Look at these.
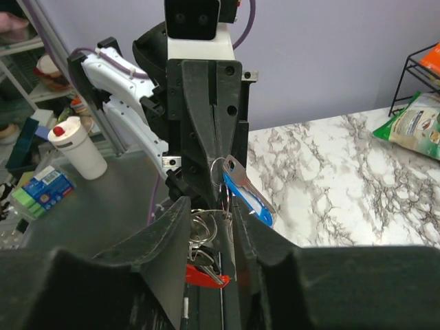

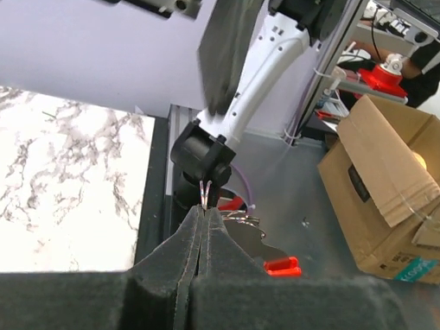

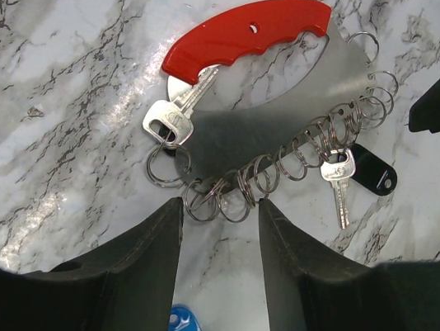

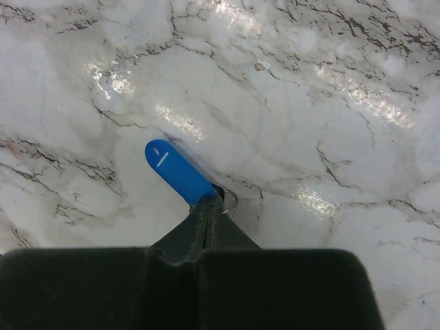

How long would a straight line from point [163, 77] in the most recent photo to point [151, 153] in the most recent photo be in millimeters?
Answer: 41
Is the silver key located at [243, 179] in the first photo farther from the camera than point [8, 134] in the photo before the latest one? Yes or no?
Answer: Yes
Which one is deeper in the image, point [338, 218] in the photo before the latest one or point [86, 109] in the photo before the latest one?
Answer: point [338, 218] in the photo before the latest one
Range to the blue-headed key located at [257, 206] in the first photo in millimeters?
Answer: 183
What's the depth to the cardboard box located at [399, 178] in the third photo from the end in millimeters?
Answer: 495
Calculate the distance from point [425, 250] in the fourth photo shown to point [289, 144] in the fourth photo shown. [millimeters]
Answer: 98
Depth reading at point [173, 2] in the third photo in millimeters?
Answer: 180
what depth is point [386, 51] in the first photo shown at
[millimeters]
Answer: 679
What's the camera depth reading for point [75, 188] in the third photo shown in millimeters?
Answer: 161
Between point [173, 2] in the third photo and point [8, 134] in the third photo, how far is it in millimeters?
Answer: 109
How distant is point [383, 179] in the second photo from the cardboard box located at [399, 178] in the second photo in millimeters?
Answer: 29
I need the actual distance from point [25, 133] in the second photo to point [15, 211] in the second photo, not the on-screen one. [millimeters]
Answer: 184
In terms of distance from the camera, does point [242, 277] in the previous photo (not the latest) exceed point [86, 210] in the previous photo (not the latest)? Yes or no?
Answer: Yes
